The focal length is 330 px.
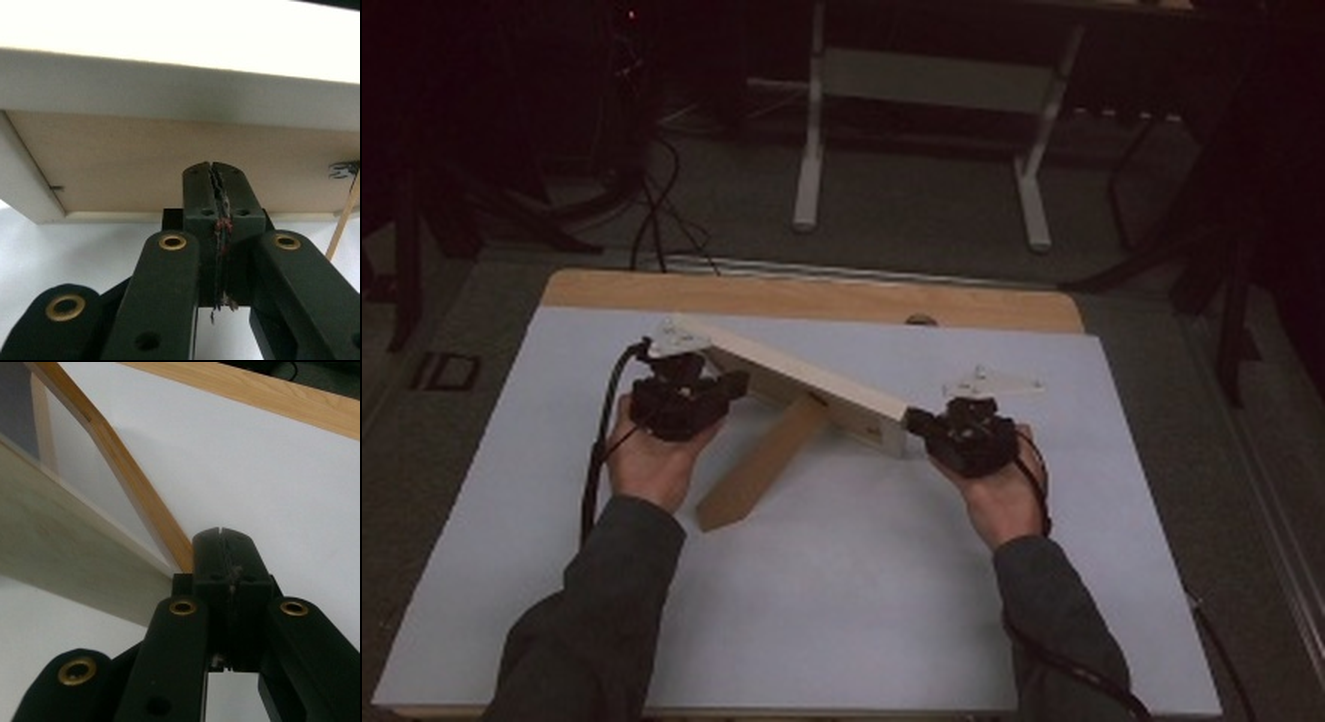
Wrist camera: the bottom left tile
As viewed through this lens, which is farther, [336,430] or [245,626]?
[336,430]

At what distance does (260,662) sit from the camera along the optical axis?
0.082 metres

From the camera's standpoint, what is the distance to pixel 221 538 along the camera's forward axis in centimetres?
11.0

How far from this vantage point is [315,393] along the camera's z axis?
14.65 inches

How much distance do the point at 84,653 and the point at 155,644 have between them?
14 mm

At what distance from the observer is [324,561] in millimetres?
211

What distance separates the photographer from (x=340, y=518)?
23.3 centimetres

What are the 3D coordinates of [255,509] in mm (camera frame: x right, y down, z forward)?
(57, -24, 244)

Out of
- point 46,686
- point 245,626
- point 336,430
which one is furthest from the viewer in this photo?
point 336,430

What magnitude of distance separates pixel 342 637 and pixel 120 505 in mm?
213

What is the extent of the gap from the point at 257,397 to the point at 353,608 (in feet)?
0.913

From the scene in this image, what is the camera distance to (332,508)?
0.239 m

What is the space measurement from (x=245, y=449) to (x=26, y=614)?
0.217 meters

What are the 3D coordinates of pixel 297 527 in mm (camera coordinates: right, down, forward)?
(84, -10, 231)

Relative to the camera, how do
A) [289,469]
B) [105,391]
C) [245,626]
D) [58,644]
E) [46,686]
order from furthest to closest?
[105,391]
[289,469]
[58,644]
[245,626]
[46,686]

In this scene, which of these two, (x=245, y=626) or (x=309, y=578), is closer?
(x=245, y=626)

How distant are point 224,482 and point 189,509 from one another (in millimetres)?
40

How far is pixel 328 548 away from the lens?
0.218m

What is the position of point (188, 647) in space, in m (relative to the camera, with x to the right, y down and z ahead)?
(0.002, 0.020, 0.060)

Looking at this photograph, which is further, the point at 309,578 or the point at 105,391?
the point at 105,391

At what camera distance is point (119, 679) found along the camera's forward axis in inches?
2.42

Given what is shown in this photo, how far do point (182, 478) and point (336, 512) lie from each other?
123 mm

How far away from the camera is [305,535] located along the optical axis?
22.6cm
